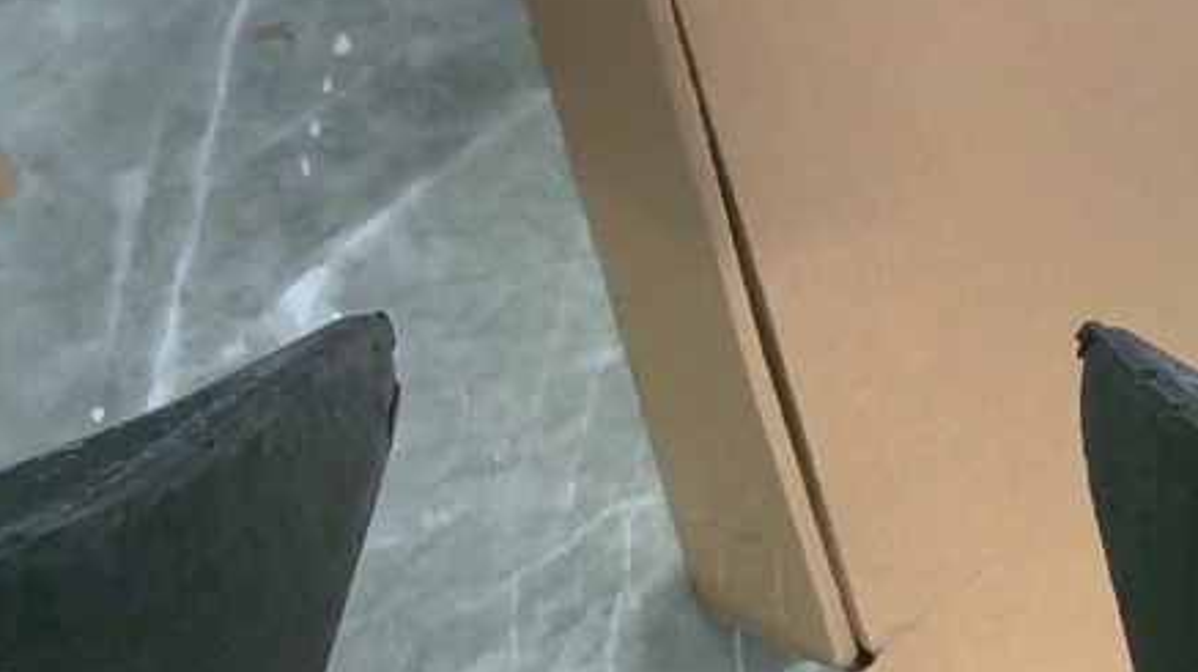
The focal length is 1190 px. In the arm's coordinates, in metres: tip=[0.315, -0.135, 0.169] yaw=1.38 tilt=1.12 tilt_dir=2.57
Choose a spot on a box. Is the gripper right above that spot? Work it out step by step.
Box: pixel (933, 72)
Where the gripper would land: (338, 328)
Offset right in the image: about 0.127 m
Offset up in the image: about 0.067 m
Image right, in the arm's axes = (cos(yaw), sin(yaw)) = (cos(1.38), sin(1.38)) = (0.190, 0.982)
Image up, in the arm's axes = (-sin(yaw), cos(yaw)) = (-0.982, 0.190)
Move = offset right * image right + offset up * image up = 0.127 * (0.190, 0.982) + 0.067 * (-0.982, 0.190) = (-0.042, 0.137) m
Target = tip + move = (0.315, -0.135) + (-0.042, 0.137) = (0.273, 0.002) m
Length of the move = sqrt((-0.042)^2 + 0.137^2) = 0.143 m
Lined up (within 0.02 m)? 0.143 >= 0.02, so no
